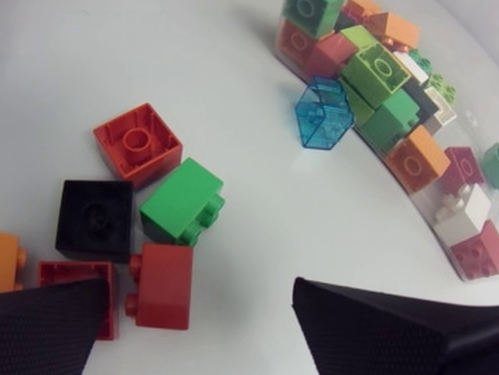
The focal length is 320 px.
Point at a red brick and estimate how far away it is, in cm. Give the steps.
Pixel: (164, 283)
Edges: (156, 328), (161, 244)
Size in the image = sqrt((161 - 156)^2 + (328 - 244)^2) = 84 px
True size ≈ 3.1 cm
Depth = focal length * true size / size in the image = 320 * 3.1 / 84 = 11.8 cm
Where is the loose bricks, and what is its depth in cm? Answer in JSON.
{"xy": [94, 220], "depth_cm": 13.2}
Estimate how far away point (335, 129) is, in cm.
16.7
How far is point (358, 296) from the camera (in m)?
0.071
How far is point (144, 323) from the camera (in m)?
0.108
